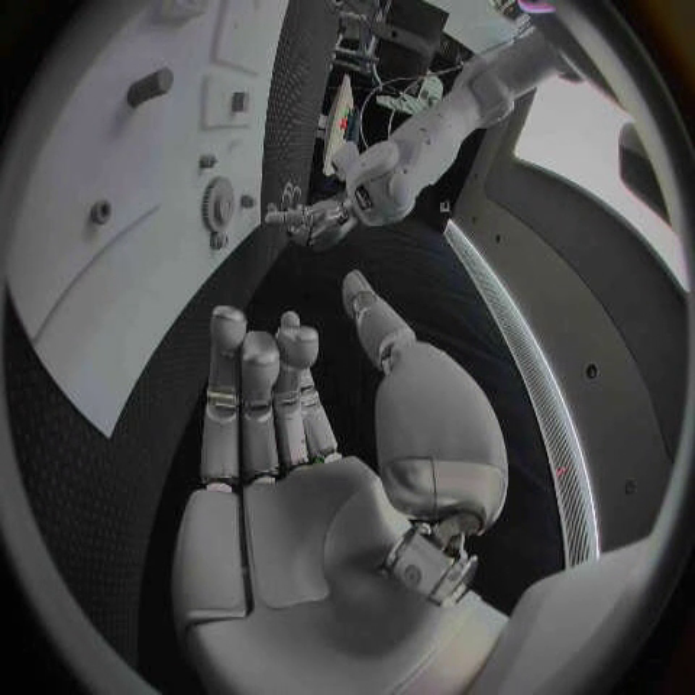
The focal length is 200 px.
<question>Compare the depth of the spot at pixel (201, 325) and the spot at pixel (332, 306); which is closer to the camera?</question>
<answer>the spot at pixel (201, 325)</answer>
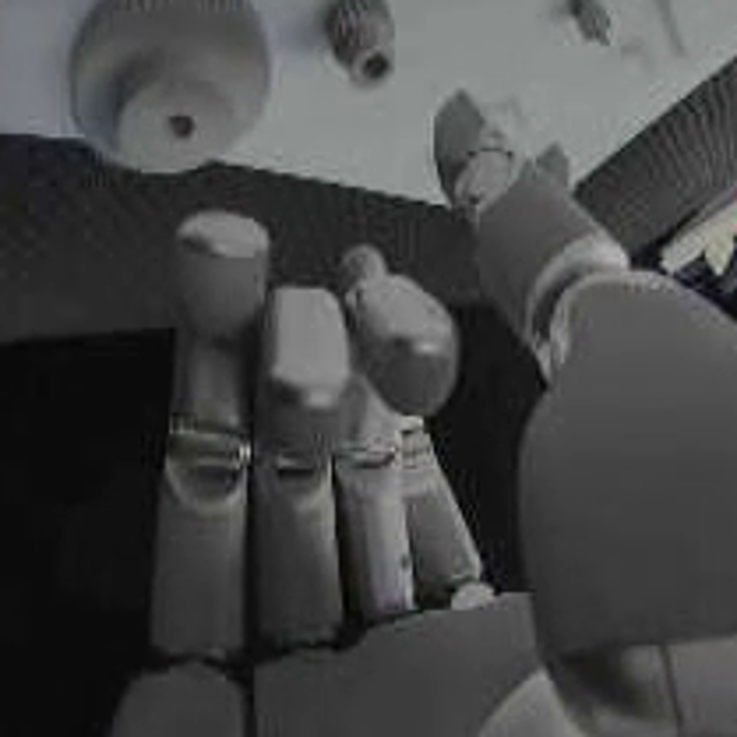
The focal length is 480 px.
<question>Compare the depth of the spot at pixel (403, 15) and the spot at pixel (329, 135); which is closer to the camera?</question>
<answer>the spot at pixel (403, 15)</answer>
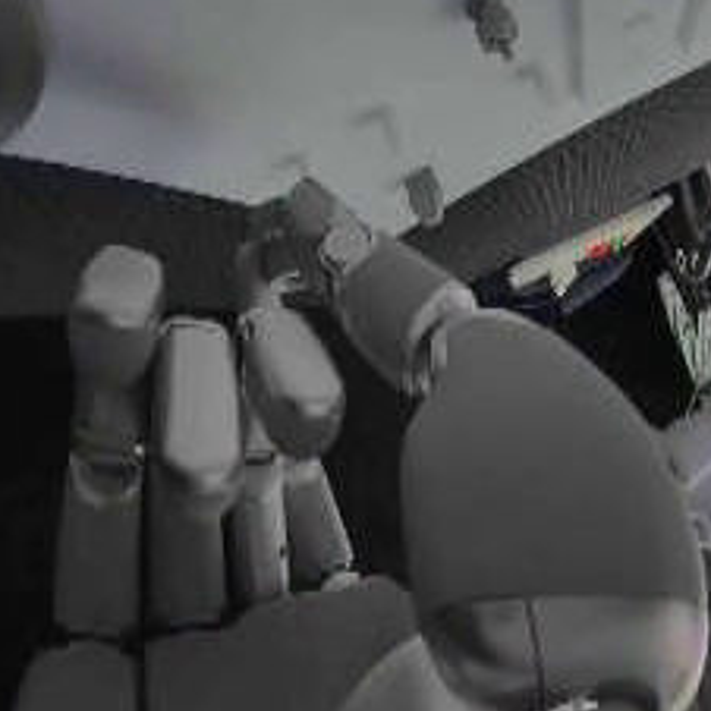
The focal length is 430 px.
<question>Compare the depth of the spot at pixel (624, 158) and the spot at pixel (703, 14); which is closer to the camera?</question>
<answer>the spot at pixel (703, 14)</answer>
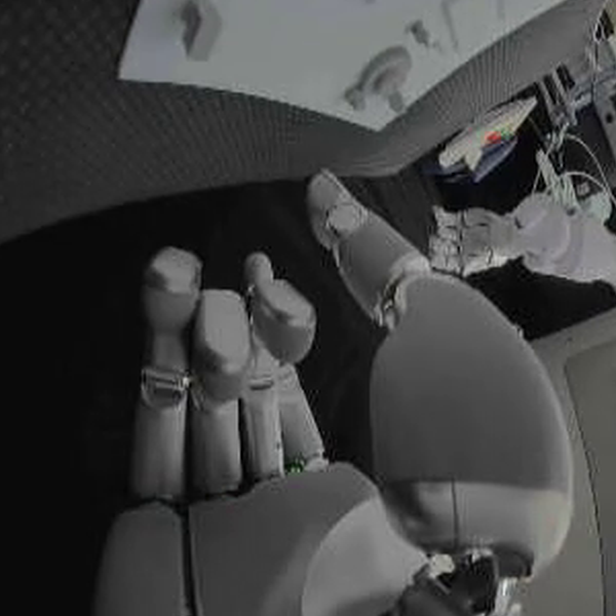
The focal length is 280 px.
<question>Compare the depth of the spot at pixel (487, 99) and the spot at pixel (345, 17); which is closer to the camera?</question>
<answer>the spot at pixel (345, 17)</answer>
